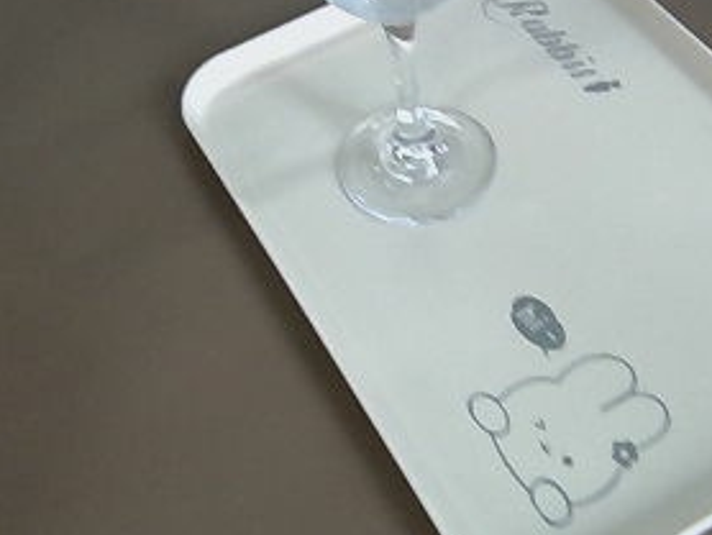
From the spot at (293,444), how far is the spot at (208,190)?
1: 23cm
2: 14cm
2
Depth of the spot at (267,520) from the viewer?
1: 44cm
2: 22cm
1
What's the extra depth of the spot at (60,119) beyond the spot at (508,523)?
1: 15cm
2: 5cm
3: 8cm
1
